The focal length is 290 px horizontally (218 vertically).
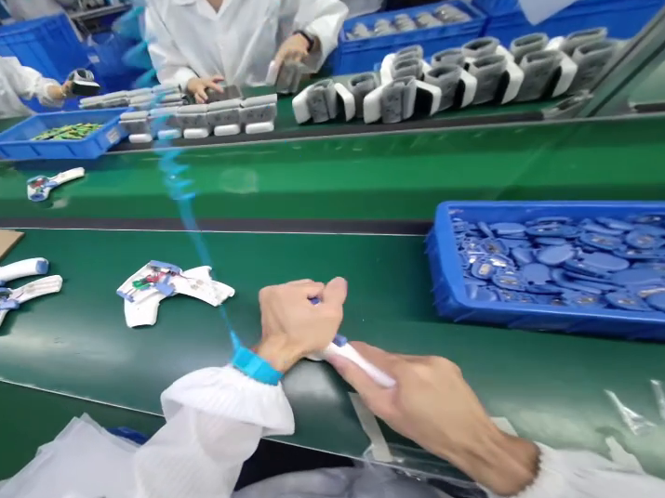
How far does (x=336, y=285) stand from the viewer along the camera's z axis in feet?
1.028

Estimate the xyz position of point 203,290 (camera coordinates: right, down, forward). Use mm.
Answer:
(-164, 71, 355)

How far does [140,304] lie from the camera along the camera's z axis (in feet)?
1.067

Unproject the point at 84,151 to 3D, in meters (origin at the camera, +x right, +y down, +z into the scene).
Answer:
(-0.574, -0.329, 0.580)

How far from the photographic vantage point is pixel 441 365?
0.862 feet

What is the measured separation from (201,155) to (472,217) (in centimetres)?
64.1

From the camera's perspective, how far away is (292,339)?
0.261 meters

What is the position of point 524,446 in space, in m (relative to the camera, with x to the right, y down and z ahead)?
(0.127, 0.184, 0.246)

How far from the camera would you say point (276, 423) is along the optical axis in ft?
0.719

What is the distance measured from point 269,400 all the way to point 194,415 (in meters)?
0.066

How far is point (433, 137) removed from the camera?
817 mm

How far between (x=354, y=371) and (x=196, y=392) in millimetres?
144

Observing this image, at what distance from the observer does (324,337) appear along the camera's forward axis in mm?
273

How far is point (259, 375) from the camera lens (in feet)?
0.772

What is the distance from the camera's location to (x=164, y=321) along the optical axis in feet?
1.111
